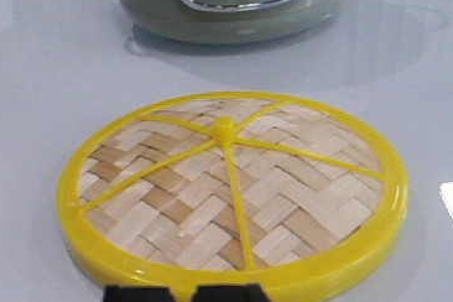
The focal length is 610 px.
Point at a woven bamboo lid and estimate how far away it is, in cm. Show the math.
Pixel: (275, 192)
Opposite edges: (58, 201), (406, 201)
Size in the image = 406 − 58 = 348 px
True size ≈ 20.7 cm
Depth = focal length × true size / size in the image = 610 × 20.7 / 348 = 36.3 cm
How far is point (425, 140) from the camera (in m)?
0.440
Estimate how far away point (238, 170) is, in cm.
36.0
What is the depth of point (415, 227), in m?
0.363
